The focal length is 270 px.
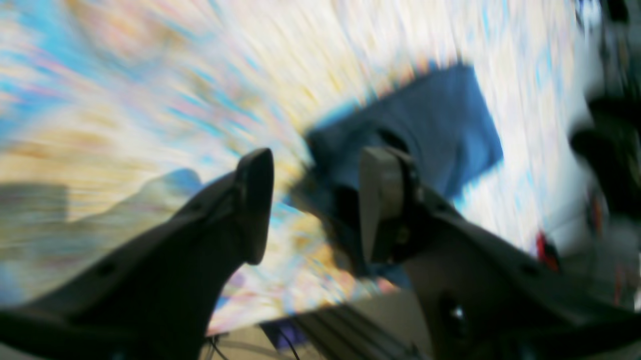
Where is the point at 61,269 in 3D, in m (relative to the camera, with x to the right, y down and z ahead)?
(-0.136, 0.045, 0.138)

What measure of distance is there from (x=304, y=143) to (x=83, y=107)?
0.450 ft

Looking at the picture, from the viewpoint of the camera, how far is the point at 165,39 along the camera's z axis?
0.158 m

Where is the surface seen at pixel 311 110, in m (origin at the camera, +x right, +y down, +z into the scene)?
(-0.012, -0.059, 0.224)

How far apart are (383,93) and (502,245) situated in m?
0.235

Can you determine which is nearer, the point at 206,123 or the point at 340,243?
the point at 206,123

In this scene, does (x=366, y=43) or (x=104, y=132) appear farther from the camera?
(x=366, y=43)

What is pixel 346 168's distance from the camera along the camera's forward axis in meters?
0.235

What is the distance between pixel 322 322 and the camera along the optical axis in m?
0.392

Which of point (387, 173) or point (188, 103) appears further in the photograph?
point (188, 103)

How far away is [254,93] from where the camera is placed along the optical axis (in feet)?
0.634

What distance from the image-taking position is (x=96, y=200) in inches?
5.70

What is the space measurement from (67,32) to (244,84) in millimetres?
92

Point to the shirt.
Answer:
[431,129]

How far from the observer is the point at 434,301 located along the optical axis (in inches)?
3.20

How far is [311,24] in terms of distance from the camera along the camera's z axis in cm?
21.7

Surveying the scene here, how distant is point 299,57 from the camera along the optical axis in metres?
0.213

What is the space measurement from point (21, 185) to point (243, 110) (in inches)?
4.72
